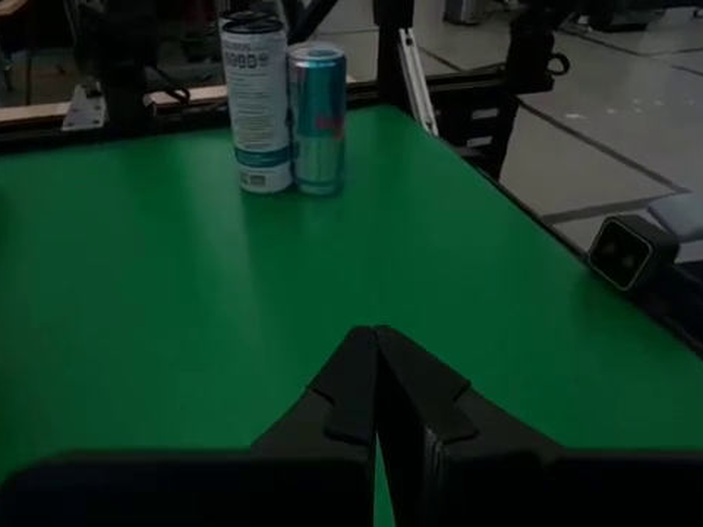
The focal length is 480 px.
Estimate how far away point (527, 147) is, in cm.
255.8
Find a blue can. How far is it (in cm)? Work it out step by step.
Position in the image: (315, 57)
Edge pixels: (316, 41), (321, 193)
Apparent size = √((321 - 316)² + (193 - 41)²) = 152 px
Physical size ≈ 13.8 cm
Depth = focal length · physical size / apparent size = 480 · 13.8 / 152 = 43.6 cm
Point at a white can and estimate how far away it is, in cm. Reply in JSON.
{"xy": [254, 37], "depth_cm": 38.9}
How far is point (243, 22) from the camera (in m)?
0.402
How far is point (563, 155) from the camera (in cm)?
247.2
